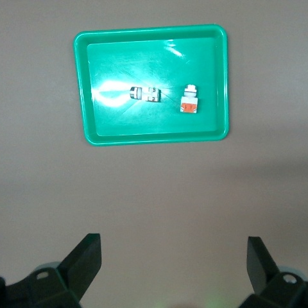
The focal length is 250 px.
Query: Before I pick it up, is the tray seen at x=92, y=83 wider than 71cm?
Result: no
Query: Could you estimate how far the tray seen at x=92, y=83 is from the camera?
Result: ~57.8cm
